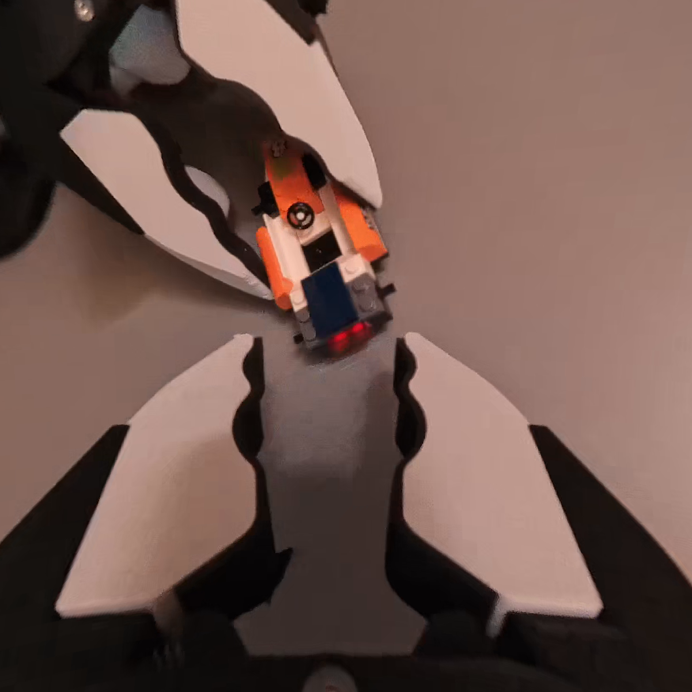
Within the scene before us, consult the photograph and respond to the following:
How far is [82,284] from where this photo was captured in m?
0.269

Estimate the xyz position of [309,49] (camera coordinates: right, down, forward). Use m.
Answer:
(-0.012, -0.089, 0.146)

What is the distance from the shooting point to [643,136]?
0.167 m

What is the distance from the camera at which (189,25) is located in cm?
14.3

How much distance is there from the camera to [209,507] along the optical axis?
7.3 centimetres

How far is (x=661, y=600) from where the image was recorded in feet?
0.205

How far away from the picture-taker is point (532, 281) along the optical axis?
0.558ft

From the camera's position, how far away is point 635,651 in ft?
0.185

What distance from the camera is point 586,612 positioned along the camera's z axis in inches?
2.39

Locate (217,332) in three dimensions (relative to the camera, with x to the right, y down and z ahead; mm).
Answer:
(-63, -5, 221)

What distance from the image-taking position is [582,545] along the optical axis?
2.73 inches

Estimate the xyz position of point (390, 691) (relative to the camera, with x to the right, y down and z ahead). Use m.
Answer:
(0.005, 0.037, 0.048)
